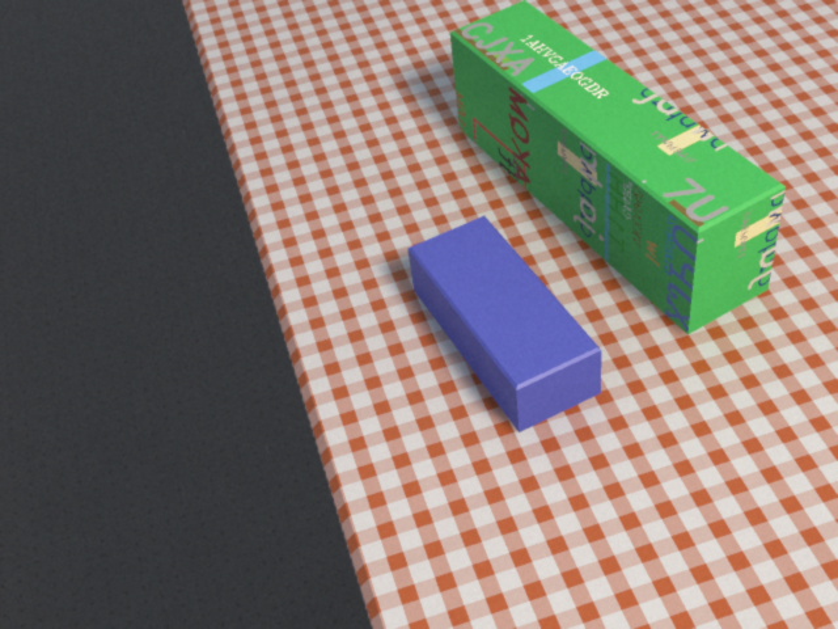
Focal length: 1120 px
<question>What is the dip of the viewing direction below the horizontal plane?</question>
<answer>about 46°</answer>
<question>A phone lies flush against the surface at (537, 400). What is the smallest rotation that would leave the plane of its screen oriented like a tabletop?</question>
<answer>about 90°</answer>
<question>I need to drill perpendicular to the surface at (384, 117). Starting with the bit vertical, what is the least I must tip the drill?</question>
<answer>about 0°</answer>
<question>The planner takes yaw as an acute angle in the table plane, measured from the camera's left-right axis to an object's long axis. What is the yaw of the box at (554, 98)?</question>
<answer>about 59°</answer>
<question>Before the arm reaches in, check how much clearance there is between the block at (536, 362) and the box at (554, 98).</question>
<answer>about 2 cm</answer>
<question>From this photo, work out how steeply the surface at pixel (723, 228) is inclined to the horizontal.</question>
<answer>about 89°</answer>
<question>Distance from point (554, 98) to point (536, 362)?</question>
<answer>about 7 cm</answer>
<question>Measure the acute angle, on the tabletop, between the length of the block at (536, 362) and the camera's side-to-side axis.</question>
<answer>about 63°</answer>
